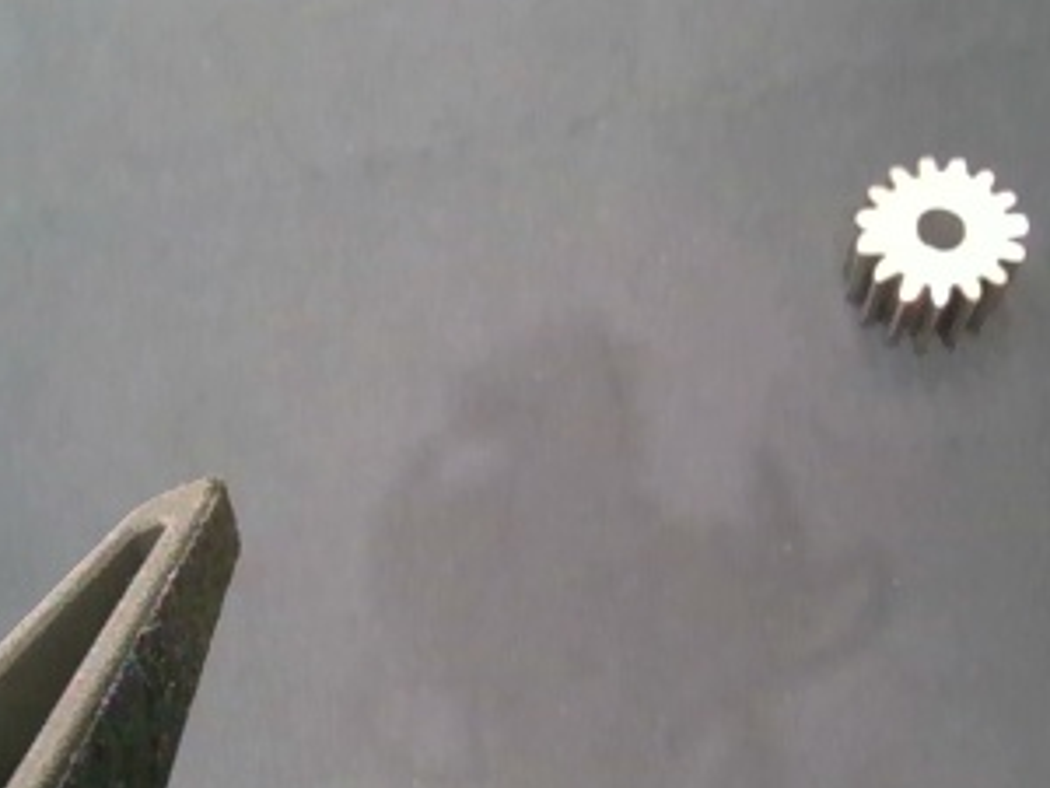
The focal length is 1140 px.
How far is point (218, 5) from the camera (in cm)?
42.5
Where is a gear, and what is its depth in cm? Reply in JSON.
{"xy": [943, 229], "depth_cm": 35.6}
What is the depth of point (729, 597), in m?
0.353
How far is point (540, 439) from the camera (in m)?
0.371
